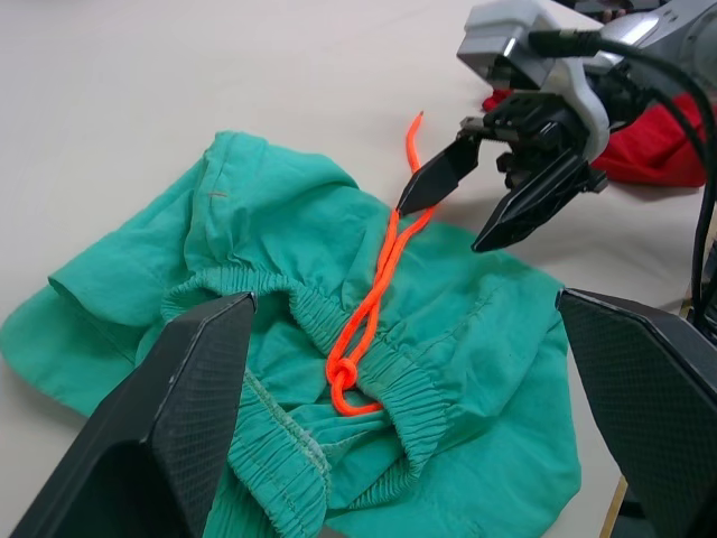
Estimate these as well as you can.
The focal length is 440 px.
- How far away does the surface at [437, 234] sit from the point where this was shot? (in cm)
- 28.6 centimeters
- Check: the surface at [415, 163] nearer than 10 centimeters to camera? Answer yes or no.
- no
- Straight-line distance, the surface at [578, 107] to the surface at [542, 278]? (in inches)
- 3.9 inches
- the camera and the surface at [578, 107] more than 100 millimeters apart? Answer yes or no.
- yes
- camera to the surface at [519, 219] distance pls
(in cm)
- 23.3 centimeters
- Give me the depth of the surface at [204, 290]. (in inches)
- 8.6 inches
